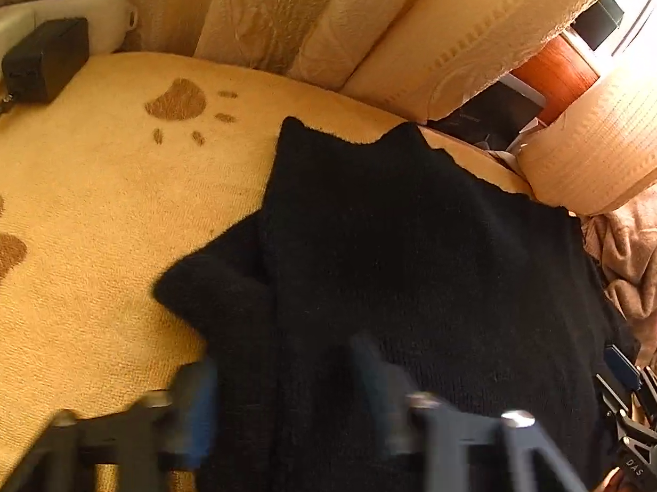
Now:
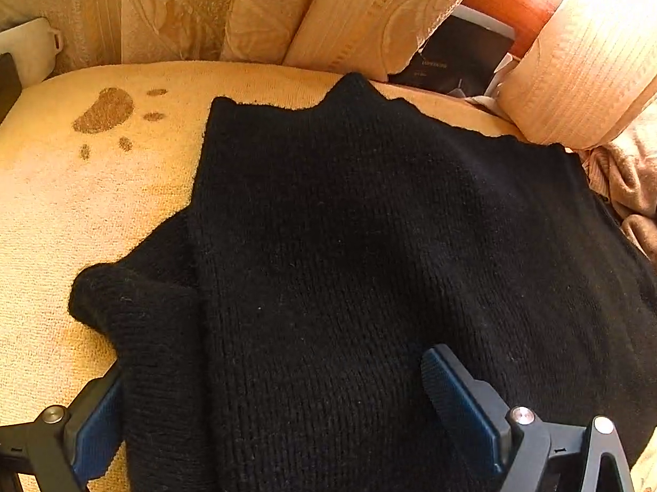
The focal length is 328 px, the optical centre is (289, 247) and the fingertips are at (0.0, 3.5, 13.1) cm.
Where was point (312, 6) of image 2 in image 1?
[379, 49]
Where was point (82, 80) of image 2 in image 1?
[154, 63]
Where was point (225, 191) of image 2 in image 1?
[291, 204]
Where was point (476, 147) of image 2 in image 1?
[494, 199]
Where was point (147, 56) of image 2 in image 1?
[220, 56]
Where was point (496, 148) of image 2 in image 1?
[510, 203]
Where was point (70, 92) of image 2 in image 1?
[142, 73]
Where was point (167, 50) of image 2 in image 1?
[239, 56]
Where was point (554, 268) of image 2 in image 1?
[542, 315]
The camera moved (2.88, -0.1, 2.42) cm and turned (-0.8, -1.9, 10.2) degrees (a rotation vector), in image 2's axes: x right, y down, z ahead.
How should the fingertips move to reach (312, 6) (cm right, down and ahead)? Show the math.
In image 1: (379, 49)
Lens distortion: too large to triangulate
Depth ≈ 14.9 cm
Right of the camera ≈ 1.3 cm
Down from the camera ≈ -13.7 cm
From the fingertips = (right, down, depth) - fingertips = (1.3, -13.7, 14.9) - (0.0, 3.5, 13.1) = (1.3, -17.2, 1.8) cm
Between the fingers? no
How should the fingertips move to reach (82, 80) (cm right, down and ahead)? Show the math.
In image 1: (154, 63)
Lens distortion: too large to triangulate
Depth ≈ 16.5 cm
Right of the camera ≈ -13.8 cm
Down from the camera ≈ -11.2 cm
From the fingertips = (right, down, depth) - fingertips = (-13.8, -11.2, 16.5) - (0.0, 3.5, 13.1) = (-13.8, -14.7, 3.4) cm
Between the fingers? no
